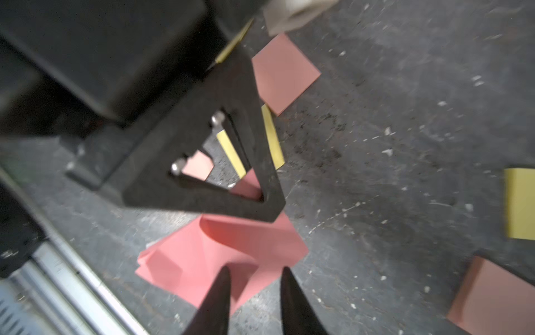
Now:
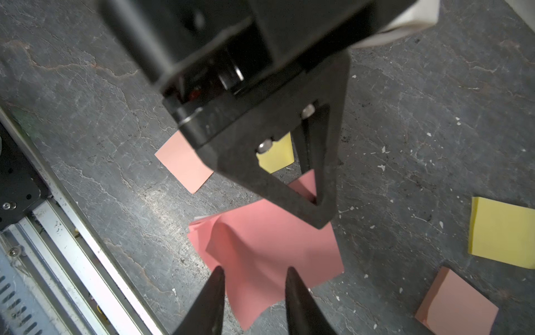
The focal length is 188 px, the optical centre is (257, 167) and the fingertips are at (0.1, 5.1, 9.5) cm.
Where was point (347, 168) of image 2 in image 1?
[347, 159]
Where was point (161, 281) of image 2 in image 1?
[163, 309]
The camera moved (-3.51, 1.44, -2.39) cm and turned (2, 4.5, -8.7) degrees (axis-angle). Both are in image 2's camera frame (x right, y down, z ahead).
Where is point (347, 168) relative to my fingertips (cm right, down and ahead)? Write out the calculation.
In image 1: (347, 159)
Lens distortion: small
Without the rotation = (347, 159) rotated by (-2, -4.5, 8.7) degrees = (329, 178)
Parallax in x = 329 − 347 = -18 px
Pixels from centre = 329 − 257 = 72 px
Depth = (focal length × move right − pixels from centre × move ahead) / parallax = (188 × (-3.51) − 72 × (-2.39)) / (-18) = (-659.88 − (-172.08)) / (-18) = -487.8 / (-18) = 27.1 cm
Right of the camera = (x − centre x) × depth / focal length = (347 − 257) × 27.1 / 188 = 13.0 cm
Down from the camera = (y − centre y) × depth / focal length = (168 − 167) × 27.1 / 188 = 0.1 cm
Offset = (right, down, depth) − fingertips = (13.0, 0.1, 27.1) − (0.1, 5.1, 9.5) = (12.9, -5.0, 17.6) cm
If I closed now, would that point be between the fingertips? no
